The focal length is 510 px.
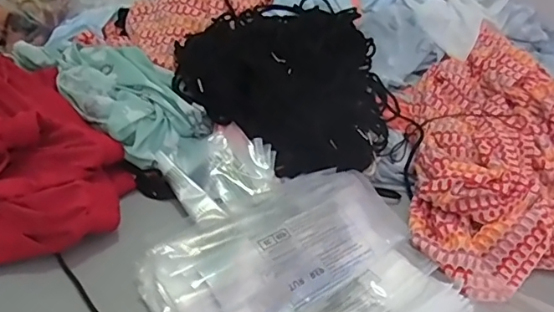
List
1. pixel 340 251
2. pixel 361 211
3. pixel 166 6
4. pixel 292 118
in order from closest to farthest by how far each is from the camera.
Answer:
pixel 340 251
pixel 361 211
pixel 292 118
pixel 166 6

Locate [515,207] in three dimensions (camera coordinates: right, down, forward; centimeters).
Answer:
(31.7, 6.8, 65.6)

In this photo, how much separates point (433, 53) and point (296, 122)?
29.6cm

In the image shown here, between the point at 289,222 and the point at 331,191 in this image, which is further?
the point at 331,191

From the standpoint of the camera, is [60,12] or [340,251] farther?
[60,12]

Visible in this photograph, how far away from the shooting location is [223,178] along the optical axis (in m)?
0.70

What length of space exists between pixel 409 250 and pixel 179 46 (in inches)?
18.34

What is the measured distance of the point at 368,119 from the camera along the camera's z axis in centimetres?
74.0

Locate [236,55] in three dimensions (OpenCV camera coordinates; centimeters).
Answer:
(-5.7, -14.3, 72.6)

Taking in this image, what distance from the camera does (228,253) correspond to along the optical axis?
22.56 inches

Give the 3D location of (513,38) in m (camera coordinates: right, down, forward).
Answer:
(0.491, -0.245, 1.022)

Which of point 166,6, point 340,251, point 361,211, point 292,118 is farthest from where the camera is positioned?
point 166,6

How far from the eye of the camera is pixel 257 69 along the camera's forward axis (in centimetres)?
72.8

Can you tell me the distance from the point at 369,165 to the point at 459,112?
176 mm

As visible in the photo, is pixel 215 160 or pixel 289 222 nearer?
pixel 289 222

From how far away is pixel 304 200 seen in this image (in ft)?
2.13

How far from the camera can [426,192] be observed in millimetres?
681

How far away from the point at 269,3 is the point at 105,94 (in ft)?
1.11

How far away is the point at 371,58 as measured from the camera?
81.6 centimetres

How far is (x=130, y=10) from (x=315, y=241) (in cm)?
58.9

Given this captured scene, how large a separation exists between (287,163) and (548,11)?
113.8 centimetres

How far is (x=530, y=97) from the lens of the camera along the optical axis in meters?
0.78

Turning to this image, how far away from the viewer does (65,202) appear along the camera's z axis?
0.60 m
